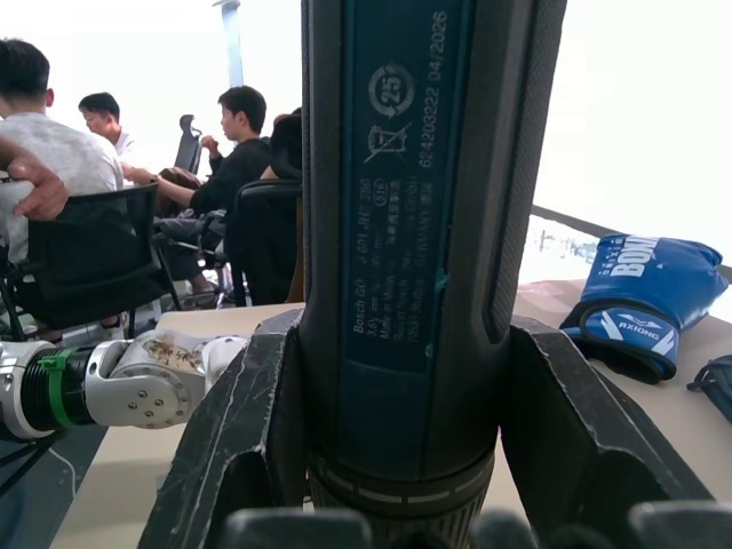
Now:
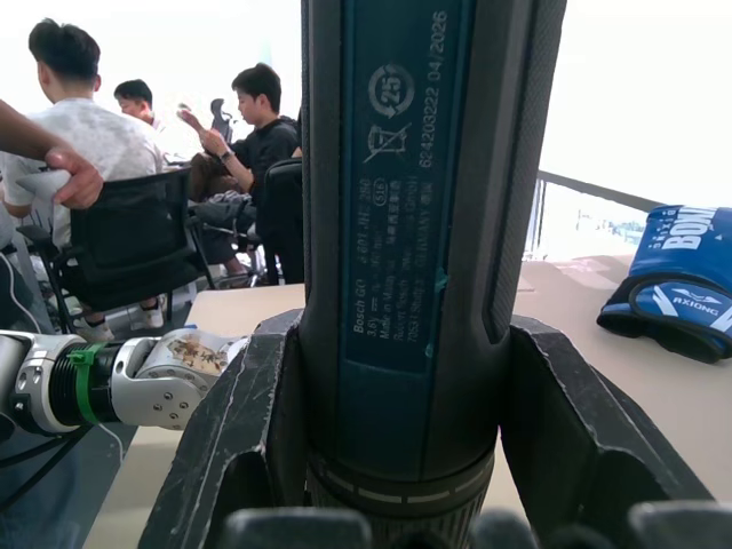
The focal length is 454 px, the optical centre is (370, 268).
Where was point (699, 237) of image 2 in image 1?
[643, 265]
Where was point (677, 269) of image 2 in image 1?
[623, 295]
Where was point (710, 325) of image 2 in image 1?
[652, 348]
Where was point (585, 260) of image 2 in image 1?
[542, 284]
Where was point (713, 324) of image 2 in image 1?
[654, 347]
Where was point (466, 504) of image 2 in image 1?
on the gripper
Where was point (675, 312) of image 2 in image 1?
[620, 336]
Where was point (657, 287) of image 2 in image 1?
[605, 312]
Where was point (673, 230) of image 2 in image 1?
[620, 258]
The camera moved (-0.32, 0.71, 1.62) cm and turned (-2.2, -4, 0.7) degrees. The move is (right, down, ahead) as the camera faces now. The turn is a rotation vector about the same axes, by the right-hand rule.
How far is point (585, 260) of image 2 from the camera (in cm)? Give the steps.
In image 1: (542, 284)
Lens distortion: small
Corrected for the turn = (542, 284) rotated by (2.2, 4, -0.7) degrees = (579, 264)
Shift in x = 579 − 585 = -6 px, too small to triangulate
Estimated depth ≈ 74.0 cm
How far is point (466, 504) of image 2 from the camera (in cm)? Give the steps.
In image 1: it moves with the camera, so can't triangulate
Estimated depth ≈ 8.0 cm
